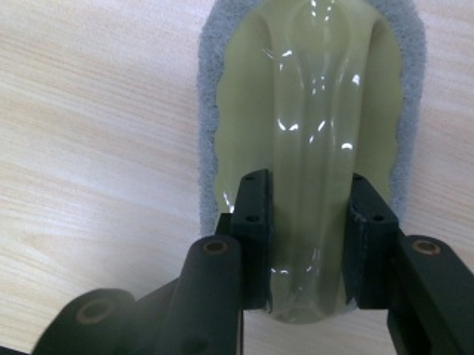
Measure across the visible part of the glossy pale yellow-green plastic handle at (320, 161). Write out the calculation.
Real size ≈ 6.2 cm
Edges: (218, 161), (393, 161)
Size in the image = 393 - 218 = 175 px
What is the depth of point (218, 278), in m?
0.061
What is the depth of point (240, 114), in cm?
10.1
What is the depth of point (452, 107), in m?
0.134
